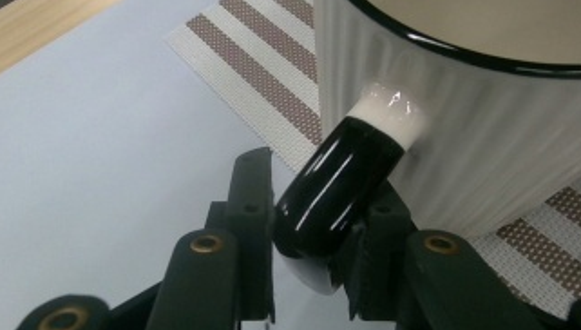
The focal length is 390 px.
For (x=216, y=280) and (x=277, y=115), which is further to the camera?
(x=277, y=115)

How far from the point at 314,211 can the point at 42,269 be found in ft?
0.472

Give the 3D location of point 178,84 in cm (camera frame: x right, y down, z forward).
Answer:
(-5.7, -4.0, 19.3)

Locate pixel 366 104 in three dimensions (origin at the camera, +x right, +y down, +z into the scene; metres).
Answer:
(0.013, -0.011, 0.070)

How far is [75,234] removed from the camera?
16.1 centimetres

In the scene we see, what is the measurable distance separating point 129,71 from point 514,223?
7.40 inches

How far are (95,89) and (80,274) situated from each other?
96 mm

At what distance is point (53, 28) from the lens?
0.248 meters

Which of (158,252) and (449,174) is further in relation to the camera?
(158,252)

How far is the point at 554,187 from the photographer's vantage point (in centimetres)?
10.9

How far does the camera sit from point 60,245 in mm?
159

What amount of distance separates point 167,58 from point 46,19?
12.1 centimetres

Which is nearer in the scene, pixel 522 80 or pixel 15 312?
pixel 522 80

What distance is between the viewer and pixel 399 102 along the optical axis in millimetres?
78

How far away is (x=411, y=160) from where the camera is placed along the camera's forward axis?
0.271ft

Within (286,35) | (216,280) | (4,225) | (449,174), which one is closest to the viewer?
(216,280)

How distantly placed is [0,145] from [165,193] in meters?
0.095

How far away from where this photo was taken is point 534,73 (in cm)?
6.3

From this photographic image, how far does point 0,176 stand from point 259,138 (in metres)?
0.125

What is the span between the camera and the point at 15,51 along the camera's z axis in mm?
242

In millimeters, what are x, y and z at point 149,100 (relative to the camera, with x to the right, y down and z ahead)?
(-70, -32, 190)

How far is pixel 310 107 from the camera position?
7.07 inches

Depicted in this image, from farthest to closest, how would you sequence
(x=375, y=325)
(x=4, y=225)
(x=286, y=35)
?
(x=286, y=35), (x=4, y=225), (x=375, y=325)
